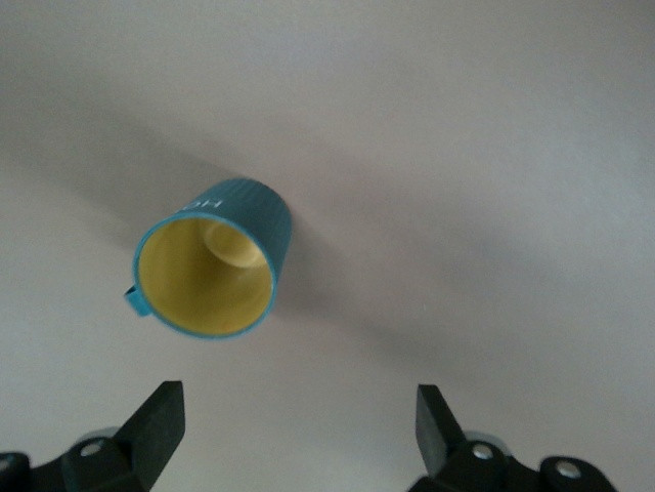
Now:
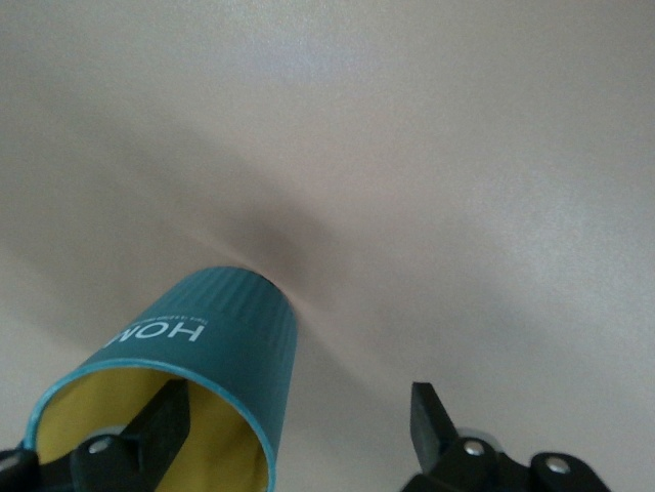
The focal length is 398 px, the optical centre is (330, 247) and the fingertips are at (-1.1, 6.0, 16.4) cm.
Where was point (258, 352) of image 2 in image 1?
[259, 217]
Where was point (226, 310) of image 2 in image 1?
[235, 194]
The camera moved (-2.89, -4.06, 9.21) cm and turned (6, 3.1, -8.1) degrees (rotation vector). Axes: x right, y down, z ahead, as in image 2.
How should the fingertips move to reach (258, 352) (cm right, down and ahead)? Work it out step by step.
Same point in image 1: (259, 217)
Lens distortion: small
With the camera's turn undone = (259, 217) rotated by (-6, -3.1, 8.1) degrees = (239, 247)
Disparity in y = 247 - 352 = -105 px
Pixels from centre = 247 - 247 = 0 px
Depth = (focal length * move down - pixels from centre * move ahead) / disparity = (398 * (-4.06) - 0 * 9.21) / (-105) = (-1615.88 - 0) / (-105) = -1615.88 / (-105) = 15.4 cm
Right of the camera = (x - centre x) * depth / focal length = (258 - 330) * 15.4 / 398 = -2.8 cm
Down from the camera = (y - centre y) * depth / focal length = (352 - 247) * 15.4 / 398 = 4.1 cm
From the fingertips = (right, down, depth) - fingertips = (-2.8, 4.1, 15.4) - (-1.1, 6.0, 16.4) = (-1.7, -1.9, -1.0) cm
Between the fingers? no
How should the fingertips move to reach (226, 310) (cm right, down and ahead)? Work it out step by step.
Same point in image 1: (235, 194)
Lens distortion: small
With the camera's turn undone = (235, 194) rotated by (-6, -3.1, 8.1) degrees = (219, 221)
Disparity in y = 221 - 310 = -89 px
Pixels from centre = 221 - 247 = -26 px
Depth = (focal length * move down - pixels from centre * move ahead) / disparity = (398 * (-4.06) - (-26) * 9.21) / (-89) = (-1615.88 - (-239.46)) / (-89) = -1376.42 / (-89) = 15.5 cm
Right of the camera = (x - centre x) * depth / focal length = (226 - 330) * 15.5 / 398 = -4.1 cm
Down from the camera = (y - centre y) * depth / focal length = (310 - 247) * 15.5 / 398 = 2.5 cm
From the fingertips = (right, down, depth) - fingertips = (-4.1, 2.5, 15.5) - (-1.1, 6.0, 16.4) = (-3.0, -3.5, -0.9) cm
Between the fingers? no
